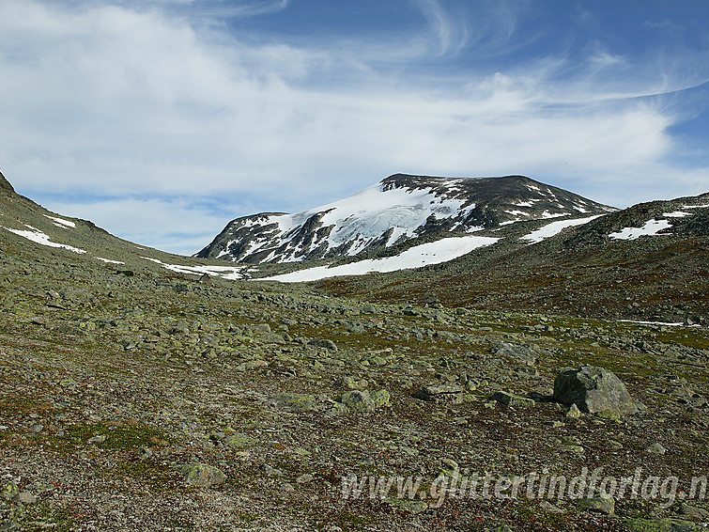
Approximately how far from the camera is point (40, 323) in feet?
74.7

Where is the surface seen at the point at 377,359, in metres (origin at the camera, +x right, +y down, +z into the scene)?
(1.33, 5.25, 24.62)

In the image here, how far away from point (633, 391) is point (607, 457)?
35.7ft

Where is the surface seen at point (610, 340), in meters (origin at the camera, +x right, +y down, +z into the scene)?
(23.54, 6.89, 39.74)

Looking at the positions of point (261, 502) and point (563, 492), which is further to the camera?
point (563, 492)

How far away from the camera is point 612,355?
1308 inches

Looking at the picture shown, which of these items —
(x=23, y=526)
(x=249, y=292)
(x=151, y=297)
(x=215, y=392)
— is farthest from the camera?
(x=249, y=292)

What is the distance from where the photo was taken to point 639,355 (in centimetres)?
3408

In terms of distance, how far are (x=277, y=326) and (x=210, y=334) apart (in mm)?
6769

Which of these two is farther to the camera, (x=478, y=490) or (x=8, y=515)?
(x=478, y=490)

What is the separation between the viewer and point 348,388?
1857cm

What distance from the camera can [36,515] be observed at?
7.65m

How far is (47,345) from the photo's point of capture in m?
18.9

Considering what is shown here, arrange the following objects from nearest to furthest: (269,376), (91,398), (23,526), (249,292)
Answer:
(23,526) < (91,398) < (269,376) < (249,292)

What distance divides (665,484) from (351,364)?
14.3 meters

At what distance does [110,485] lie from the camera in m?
9.04

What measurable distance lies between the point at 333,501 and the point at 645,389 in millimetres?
20611

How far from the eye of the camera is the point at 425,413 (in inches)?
656

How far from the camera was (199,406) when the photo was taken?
47.6 ft

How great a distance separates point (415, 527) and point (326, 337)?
2162cm

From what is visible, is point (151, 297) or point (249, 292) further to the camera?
point (249, 292)

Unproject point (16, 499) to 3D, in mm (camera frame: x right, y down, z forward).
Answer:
(-5921, 4100, 7922)

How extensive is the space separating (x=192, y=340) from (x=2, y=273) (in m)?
28.2
